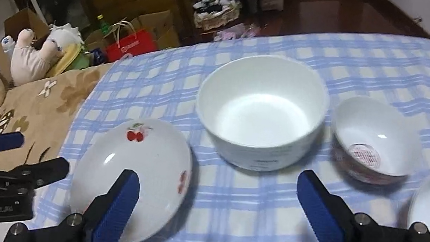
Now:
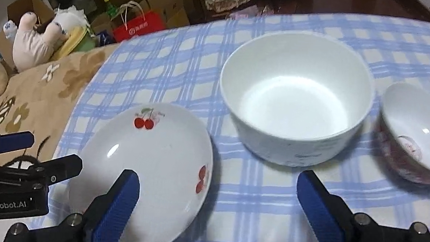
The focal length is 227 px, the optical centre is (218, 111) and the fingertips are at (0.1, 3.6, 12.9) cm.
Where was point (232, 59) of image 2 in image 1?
[209, 81]
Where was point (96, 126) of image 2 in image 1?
[93, 138]
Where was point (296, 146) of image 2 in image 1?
[255, 152]
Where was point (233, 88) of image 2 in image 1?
[209, 106]
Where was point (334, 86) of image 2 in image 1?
[298, 101]
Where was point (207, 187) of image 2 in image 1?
[186, 188]
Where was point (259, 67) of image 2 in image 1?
[233, 87]
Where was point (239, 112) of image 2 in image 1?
[213, 126]
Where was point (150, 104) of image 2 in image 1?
[140, 120]
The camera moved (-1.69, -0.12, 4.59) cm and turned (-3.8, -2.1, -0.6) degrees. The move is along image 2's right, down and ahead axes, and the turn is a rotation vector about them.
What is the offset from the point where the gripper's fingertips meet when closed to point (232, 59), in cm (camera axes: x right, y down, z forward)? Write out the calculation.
In image 1: (209, 81)
Lens distortion: too large to triangulate
Estimated depth ≈ 23.3 cm
Right of the camera = (x − centre x) × depth ÷ focal length = (232 − 218) × 23.3 ÷ 227 = 1.4 cm
Down from the camera = (y − centre y) × depth ÷ focal length = (59 − 111) × 23.3 ÷ 227 = -5.3 cm
From the fingertips = (right, down, depth) − fingertips = (1.4, -5.3, 23.3) − (0.1, 3.6, 12.9) = (1.3, -8.9, 10.4) cm
Between the fingers? no
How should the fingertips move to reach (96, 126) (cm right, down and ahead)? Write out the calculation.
In image 1: (93, 138)
Lens distortion: too large to triangulate
Estimated depth ≈ 31.0 cm
Right of the camera ≈ -18.5 cm
Down from the camera ≈ 2.3 cm
From the fingertips = (right, down, depth) − fingertips = (-18.5, 2.3, 31.0) − (0.1, 3.6, 12.9) = (-18.6, -1.3, 18.1) cm
Between the fingers? no
